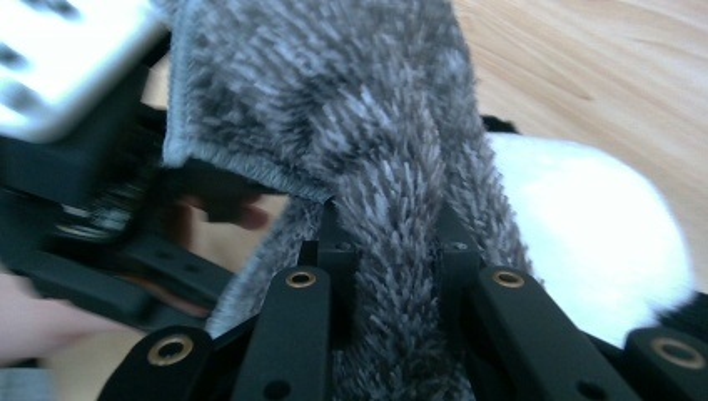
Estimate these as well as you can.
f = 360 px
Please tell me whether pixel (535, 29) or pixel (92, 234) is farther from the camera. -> pixel (535, 29)
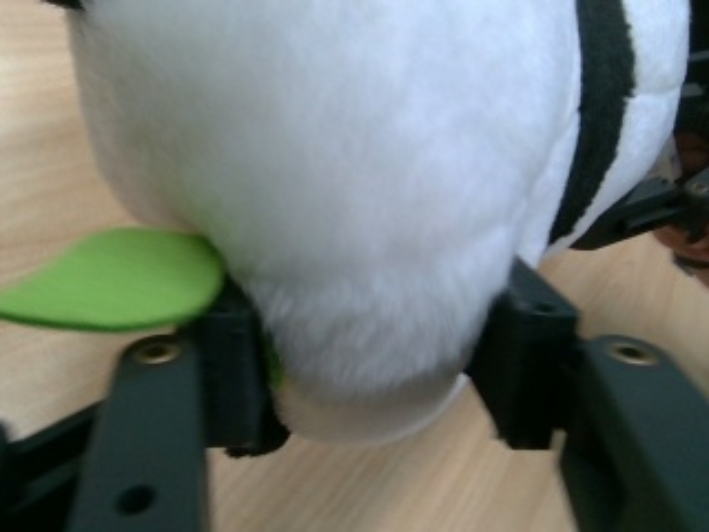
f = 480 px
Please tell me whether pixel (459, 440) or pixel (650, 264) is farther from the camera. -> pixel (650, 264)
